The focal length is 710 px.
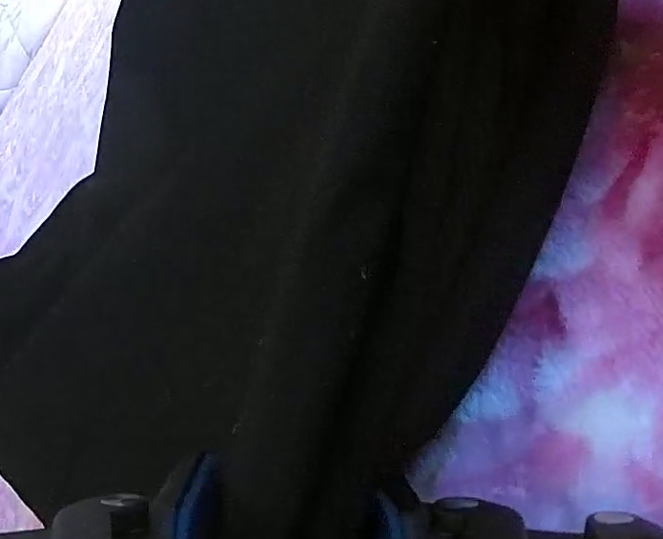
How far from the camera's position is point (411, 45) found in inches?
5.25

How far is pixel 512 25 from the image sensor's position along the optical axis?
141mm

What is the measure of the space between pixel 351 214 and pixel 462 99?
0.033 metres

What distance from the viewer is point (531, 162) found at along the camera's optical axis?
0.144 m

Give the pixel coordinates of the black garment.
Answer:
(351,148)

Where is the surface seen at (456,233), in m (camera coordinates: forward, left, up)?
(0.139, -0.024, 0.007)

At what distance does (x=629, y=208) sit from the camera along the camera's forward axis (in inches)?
5.63

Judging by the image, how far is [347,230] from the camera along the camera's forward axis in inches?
5.21

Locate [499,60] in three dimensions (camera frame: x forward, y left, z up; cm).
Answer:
(14.1, -3.5, 4.3)

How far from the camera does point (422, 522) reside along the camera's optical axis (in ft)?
0.350

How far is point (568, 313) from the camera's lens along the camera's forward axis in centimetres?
14.6

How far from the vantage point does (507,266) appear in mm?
144
